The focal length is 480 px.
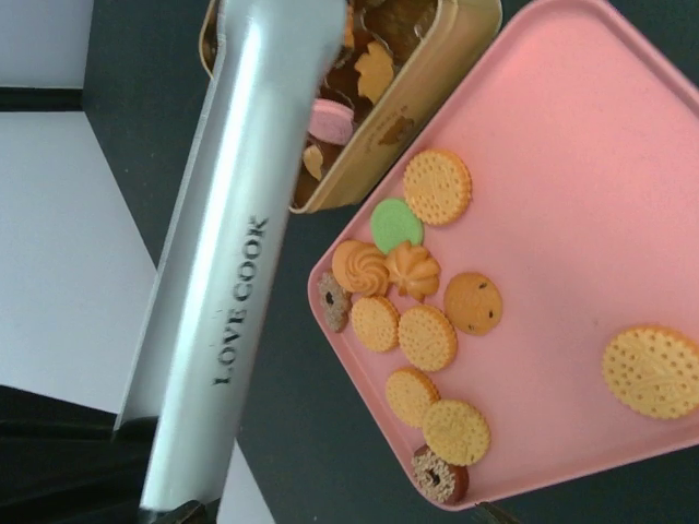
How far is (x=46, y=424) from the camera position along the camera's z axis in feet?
0.414

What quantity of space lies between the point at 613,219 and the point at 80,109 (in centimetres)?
89.3

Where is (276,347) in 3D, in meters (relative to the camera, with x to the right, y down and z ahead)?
(-0.079, 0.092, 0.510)

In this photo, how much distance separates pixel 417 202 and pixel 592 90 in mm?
119

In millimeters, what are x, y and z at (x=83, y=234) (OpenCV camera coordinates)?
(-412, -43, 725)

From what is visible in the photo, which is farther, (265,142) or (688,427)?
(688,427)

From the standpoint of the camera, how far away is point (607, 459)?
267 mm

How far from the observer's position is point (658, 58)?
208 mm

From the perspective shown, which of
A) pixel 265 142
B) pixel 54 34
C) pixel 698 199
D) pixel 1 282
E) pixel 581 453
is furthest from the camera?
pixel 54 34

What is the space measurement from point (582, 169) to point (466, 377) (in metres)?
0.157

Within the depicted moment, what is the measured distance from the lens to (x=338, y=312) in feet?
1.325

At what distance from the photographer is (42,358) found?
1.989ft

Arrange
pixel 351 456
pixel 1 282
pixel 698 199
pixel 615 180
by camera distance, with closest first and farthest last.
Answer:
pixel 698 199 → pixel 615 180 → pixel 351 456 → pixel 1 282

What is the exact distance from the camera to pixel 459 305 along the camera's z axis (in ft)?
1.036

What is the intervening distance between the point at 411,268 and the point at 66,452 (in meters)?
0.241

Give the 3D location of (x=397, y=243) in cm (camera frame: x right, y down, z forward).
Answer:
(3.4, -1.3, 34.1)

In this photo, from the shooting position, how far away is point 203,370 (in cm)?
10.8

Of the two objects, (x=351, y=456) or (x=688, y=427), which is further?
(x=351, y=456)

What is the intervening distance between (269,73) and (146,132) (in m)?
0.601

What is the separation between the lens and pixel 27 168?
2.415 feet

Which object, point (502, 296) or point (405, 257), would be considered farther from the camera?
point (405, 257)

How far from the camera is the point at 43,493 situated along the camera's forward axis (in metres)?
0.111

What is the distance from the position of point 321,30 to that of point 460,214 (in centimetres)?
20.9
